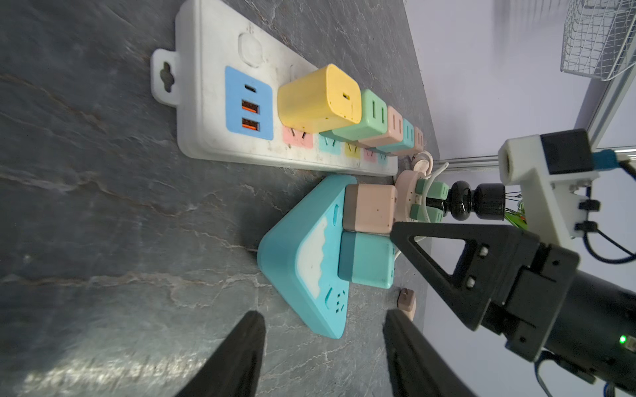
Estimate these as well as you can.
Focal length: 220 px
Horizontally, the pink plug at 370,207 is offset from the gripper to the right.
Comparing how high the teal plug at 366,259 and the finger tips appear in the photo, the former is higher.
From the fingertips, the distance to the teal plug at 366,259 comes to 102 millimetres.
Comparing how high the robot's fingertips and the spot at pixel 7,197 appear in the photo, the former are lower.
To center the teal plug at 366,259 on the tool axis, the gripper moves 39 millimetres right and 43 millimetres down.
